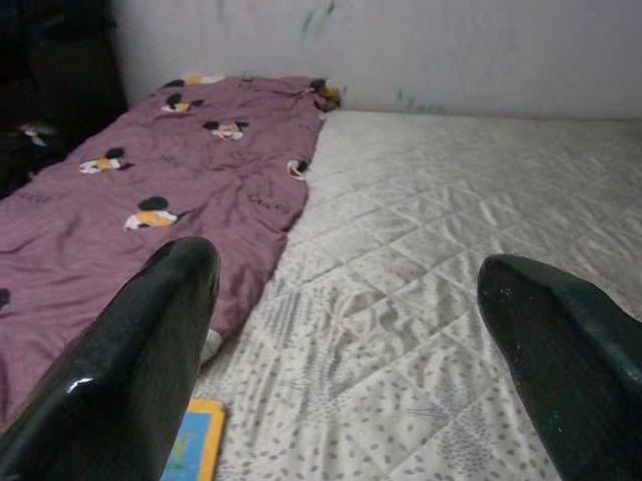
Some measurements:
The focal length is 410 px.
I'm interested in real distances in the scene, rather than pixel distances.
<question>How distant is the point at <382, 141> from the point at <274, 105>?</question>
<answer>approx. 371 millimeters</answer>
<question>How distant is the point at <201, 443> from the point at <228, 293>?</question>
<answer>approx. 198 millimeters</answer>
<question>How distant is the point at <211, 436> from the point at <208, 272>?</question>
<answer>approx. 389 millimeters</answer>
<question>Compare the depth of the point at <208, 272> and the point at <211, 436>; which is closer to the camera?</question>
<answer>the point at <208, 272></answer>
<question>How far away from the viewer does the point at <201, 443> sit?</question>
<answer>approx. 412 millimeters</answer>
